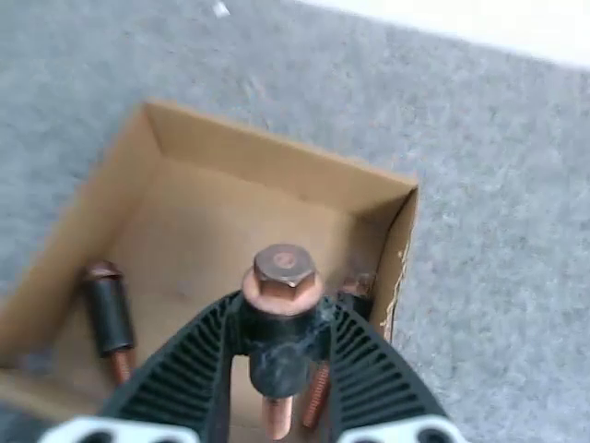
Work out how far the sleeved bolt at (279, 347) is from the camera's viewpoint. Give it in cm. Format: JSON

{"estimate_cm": 10.4}

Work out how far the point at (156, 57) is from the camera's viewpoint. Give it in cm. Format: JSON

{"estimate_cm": 30.6}

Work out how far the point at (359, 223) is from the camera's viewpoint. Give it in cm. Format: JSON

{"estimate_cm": 25.5}

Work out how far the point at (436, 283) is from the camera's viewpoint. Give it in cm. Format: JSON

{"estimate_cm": 24.3}

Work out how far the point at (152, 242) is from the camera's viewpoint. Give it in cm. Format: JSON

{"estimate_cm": 24.1}

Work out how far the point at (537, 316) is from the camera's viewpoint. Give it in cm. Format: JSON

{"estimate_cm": 23.8}

